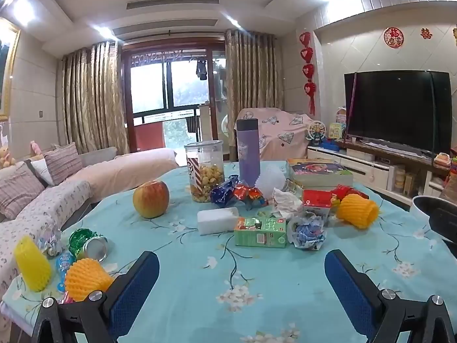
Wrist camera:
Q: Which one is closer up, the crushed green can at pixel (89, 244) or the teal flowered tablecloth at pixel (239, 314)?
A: The teal flowered tablecloth.
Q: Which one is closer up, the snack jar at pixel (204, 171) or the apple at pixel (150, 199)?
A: The apple.
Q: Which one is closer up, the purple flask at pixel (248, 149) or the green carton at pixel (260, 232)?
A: The green carton.
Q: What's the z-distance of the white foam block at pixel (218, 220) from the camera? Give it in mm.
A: Approximately 362mm.
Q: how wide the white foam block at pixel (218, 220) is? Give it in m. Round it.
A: Approximately 0.05m.
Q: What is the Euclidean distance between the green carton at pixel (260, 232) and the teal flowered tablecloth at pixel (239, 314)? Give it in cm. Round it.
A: Approximately 14cm.
